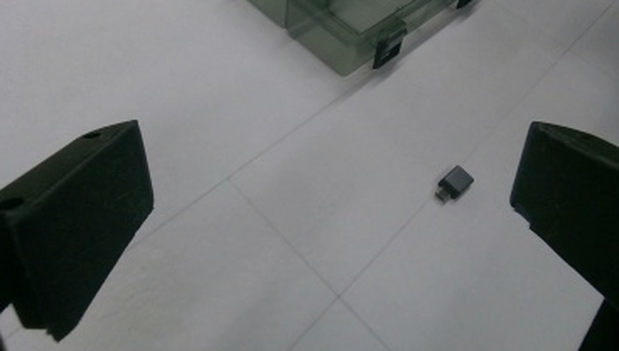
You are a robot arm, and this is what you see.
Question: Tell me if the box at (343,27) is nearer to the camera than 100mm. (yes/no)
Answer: No.

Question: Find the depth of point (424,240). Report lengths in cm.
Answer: 21.6

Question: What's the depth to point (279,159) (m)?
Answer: 0.228

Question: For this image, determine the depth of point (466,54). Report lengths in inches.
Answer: 11.7

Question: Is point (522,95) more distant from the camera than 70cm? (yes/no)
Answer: No.

